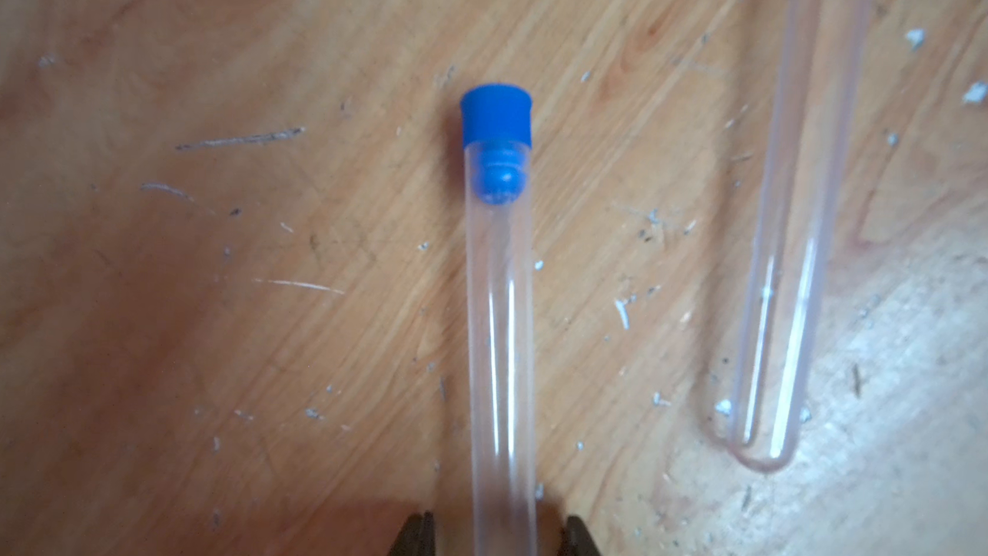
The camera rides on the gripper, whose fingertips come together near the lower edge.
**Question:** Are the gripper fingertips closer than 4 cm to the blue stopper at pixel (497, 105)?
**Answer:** no

